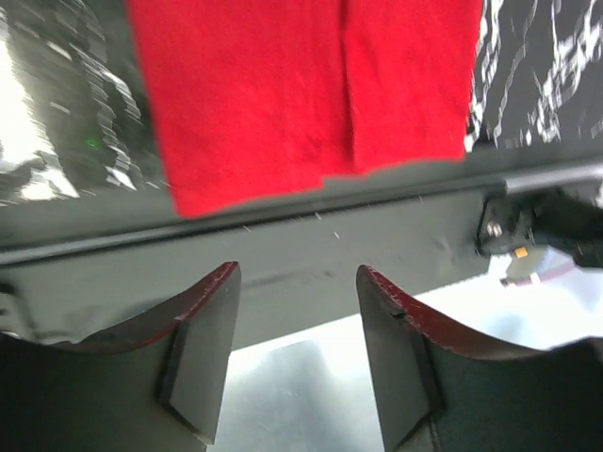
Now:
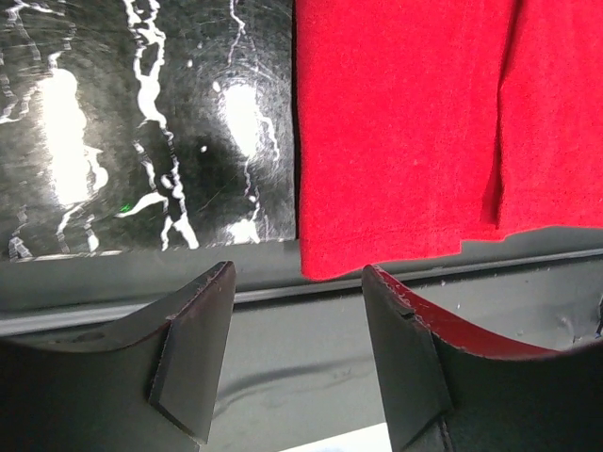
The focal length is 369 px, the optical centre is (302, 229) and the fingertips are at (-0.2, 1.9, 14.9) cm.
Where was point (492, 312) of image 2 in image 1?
[372, 240]
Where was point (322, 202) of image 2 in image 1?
[180, 150]
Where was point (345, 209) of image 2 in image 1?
[204, 155]
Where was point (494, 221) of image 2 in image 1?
[350, 159]
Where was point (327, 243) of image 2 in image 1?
[192, 185]
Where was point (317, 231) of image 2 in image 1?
[181, 175]
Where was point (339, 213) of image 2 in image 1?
[199, 158]
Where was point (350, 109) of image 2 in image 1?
[193, 64]
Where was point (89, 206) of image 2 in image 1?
out of view
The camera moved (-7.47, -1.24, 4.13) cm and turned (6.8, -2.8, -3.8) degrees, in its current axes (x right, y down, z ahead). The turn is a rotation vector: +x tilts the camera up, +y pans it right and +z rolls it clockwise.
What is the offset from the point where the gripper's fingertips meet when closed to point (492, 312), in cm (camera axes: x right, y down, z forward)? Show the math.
Same point in image 1: (372, 240)
Lens distortion: small
Corrected for the turn = (372, 240) rotated by (-6.8, 2.8, 3.8) degrees = (389, 290)
Shift in x = 389 − 492 = -103 px
Pixels from centre = 389 − 302 = 87 px
Depth = (focal length × move right − pixels from centre × move ahead) ÷ shift = (369 × (-7.47) − 87 × 4.13) ÷ (-103) = (-2756.43 − 359.31) ÷ (-103) = -3115.74 ÷ (-103) = 30.2 cm
Right of the camera = (x − centre x) × depth ÷ focal length = (492 − 302) × 30.2 ÷ 369 = 15.6 cm
Down from the camera = (y − centre y) × depth ÷ focal length = (312 − 229) × 30.2 ÷ 369 = 6.8 cm
Offset = (right, down, depth) − fingertips = (15.6, 6.8, 30.2) − (-0.2, 1.9, 14.9) = (15.8, 4.9, 15.3) cm
Between the fingers? no
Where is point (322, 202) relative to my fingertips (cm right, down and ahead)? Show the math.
Same point in image 1: (180, 150)
Lens distortion: small
Corrected for the turn = (180, 150) rotated by (-6.8, 2.8, 3.8) degrees = (206, 189)
Shift in x = 206 − 322 = -116 px
Pixels from centre = 206 − 302 = -96 px
Depth = (focal length × move right − pixels from centre × move ahead) ÷ shift = (369 × (-7.47) − (-96) × 4.13) ÷ (-116) = (-2756.43 − (-396.48)) ÷ (-116) = -2359.95 ÷ (-116) = 20.3 cm
Right of the camera = (x − centre x) × depth ÷ focal length = (322 − 302) × 20.3 ÷ 369 = 1.1 cm
Down from the camera = (y − centre y) × depth ÷ focal length = (202 − 229) × 20.3 ÷ 369 = -1.5 cm
Offset = (right, down, depth) − fingertips = (1.1, -1.5, 20.3) − (-0.2, 1.9, 14.9) = (1.3, -3.4, 5.4) cm
Between the fingers? no
